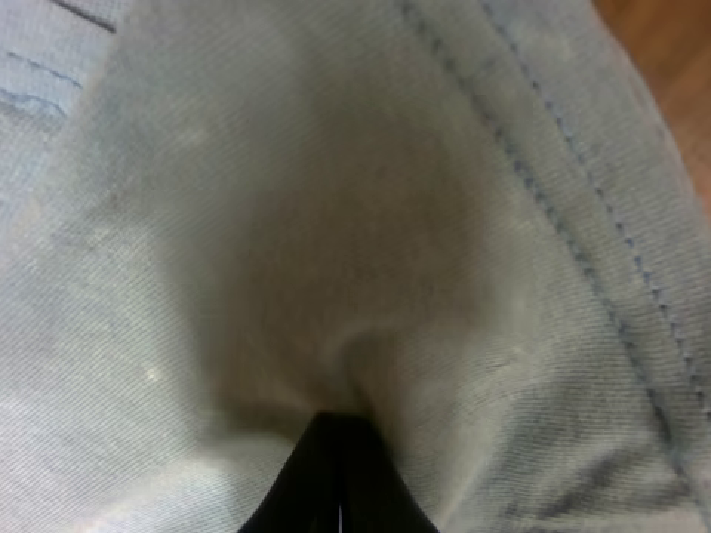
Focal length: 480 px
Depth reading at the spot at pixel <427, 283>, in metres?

Depth: 0.078m.

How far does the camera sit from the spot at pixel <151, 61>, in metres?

Its depth is about 0.066m.

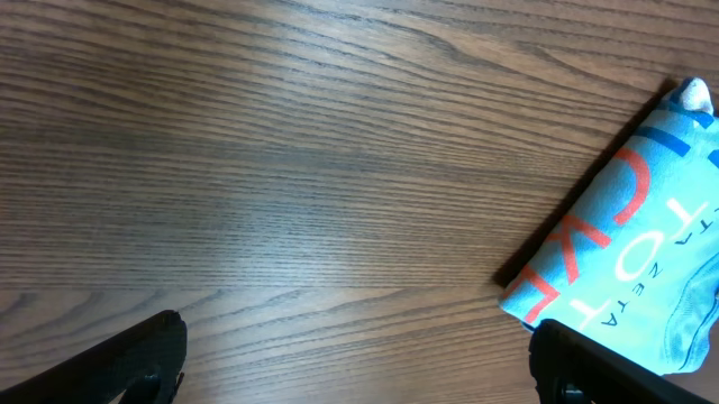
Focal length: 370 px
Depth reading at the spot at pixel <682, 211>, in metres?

Depth: 0.227m.

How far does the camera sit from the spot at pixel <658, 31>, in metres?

Its depth is about 0.216m.

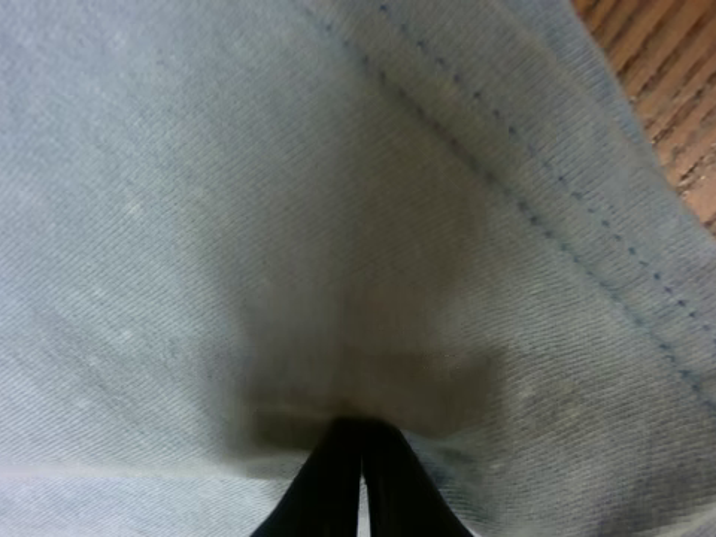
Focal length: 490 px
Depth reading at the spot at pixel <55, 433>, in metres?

Depth: 0.098m.

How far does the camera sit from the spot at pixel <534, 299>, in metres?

Its depth is about 0.075m.

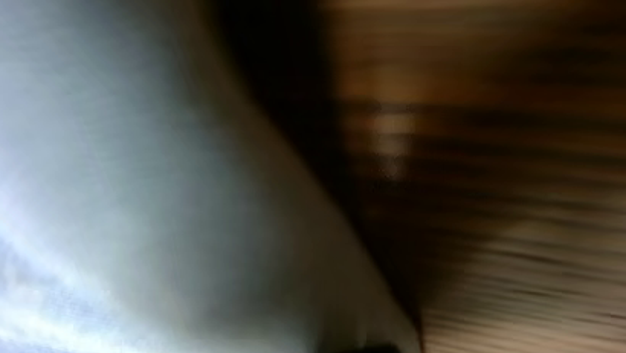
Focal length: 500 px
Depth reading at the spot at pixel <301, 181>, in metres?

Depth: 0.075m.

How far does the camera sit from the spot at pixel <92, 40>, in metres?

Its depth is about 0.067m.

